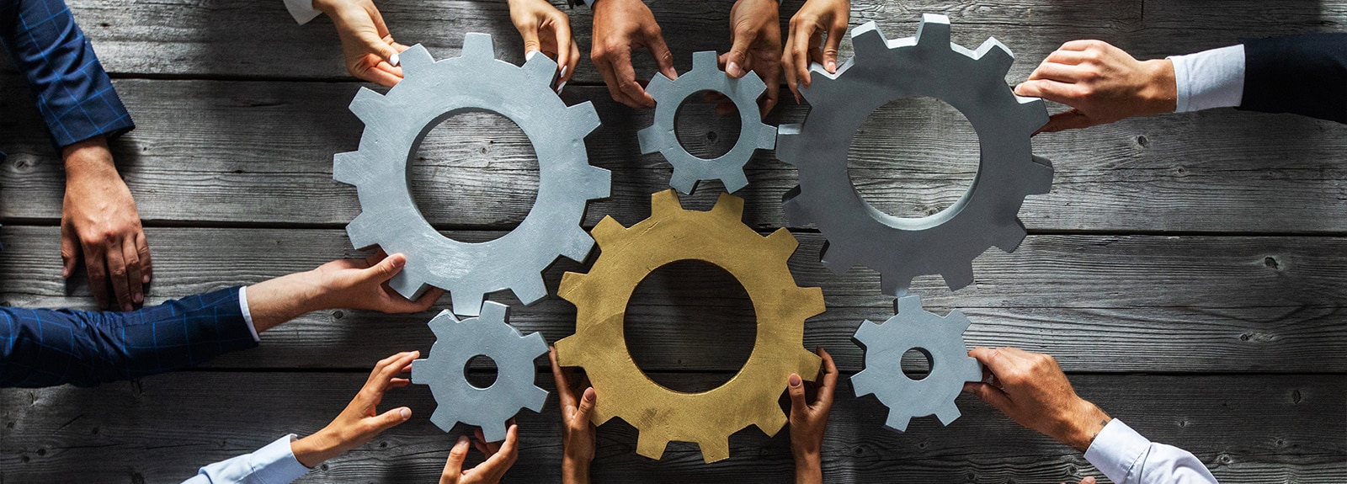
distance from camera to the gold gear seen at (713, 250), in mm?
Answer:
Approximately 971 millimetres
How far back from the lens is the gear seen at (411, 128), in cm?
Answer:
Approximately 95.9 centimetres
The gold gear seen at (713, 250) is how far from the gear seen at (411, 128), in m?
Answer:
Approximately 0.357 metres
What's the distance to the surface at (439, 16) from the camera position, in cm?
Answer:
Approximately 108.1 centimetres
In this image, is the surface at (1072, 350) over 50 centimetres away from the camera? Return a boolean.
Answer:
True
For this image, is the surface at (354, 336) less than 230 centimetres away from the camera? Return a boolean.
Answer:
True
